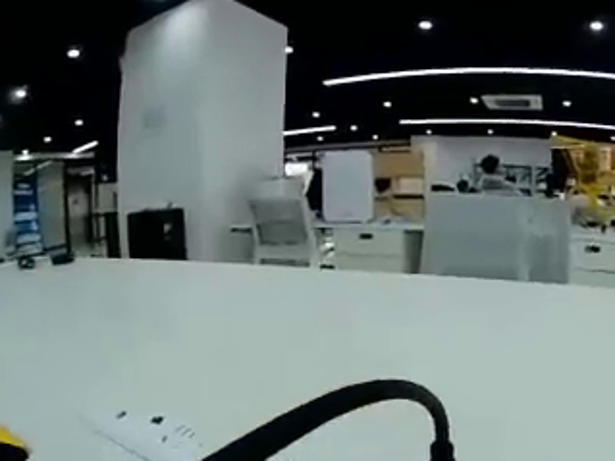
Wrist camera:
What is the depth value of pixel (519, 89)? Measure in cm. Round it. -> Approximately 488 cm.
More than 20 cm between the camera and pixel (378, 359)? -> yes
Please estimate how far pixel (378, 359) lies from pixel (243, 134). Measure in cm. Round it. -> ~295 cm
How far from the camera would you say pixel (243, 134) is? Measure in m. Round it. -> Roughly 3.12 m.
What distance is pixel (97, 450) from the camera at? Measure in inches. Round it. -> I'd say 9 in.
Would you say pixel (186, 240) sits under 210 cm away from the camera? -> no
